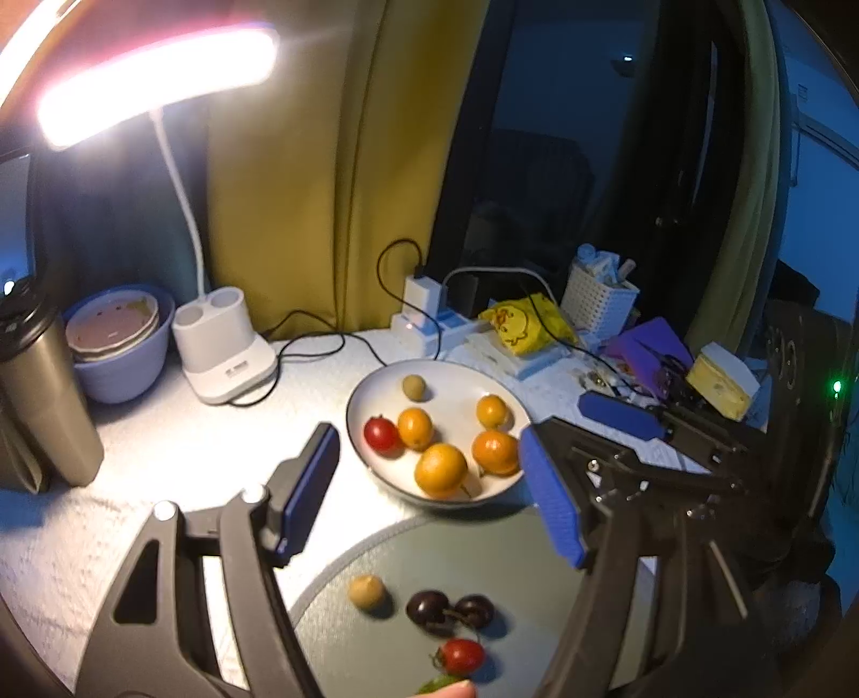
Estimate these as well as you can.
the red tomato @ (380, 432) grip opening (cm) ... 2.8
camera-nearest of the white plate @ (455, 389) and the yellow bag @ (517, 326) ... white plate
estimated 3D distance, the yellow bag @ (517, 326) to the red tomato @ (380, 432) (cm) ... 23.9
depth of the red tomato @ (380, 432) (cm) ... 27.1
